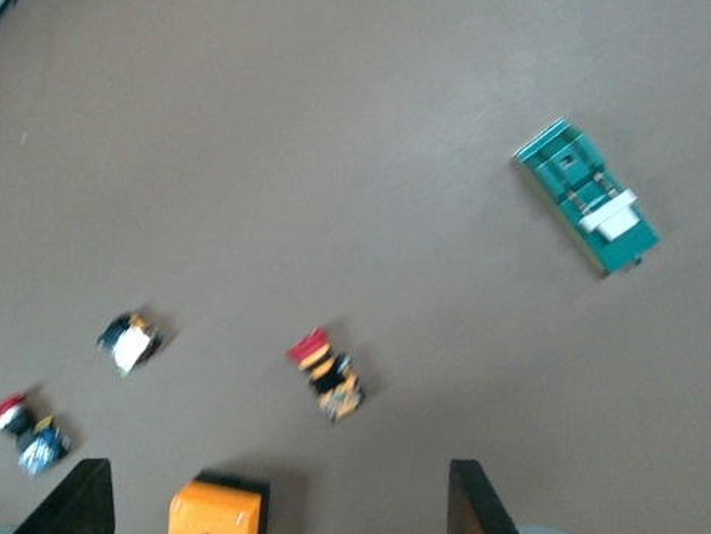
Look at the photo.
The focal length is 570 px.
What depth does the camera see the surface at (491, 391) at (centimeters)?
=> 49.2 centimeters
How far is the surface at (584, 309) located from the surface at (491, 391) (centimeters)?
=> 10.3 centimeters
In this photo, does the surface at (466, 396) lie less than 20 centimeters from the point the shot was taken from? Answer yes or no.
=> no
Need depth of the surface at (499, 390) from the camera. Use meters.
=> 0.491 meters
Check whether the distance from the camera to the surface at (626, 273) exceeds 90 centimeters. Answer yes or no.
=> no
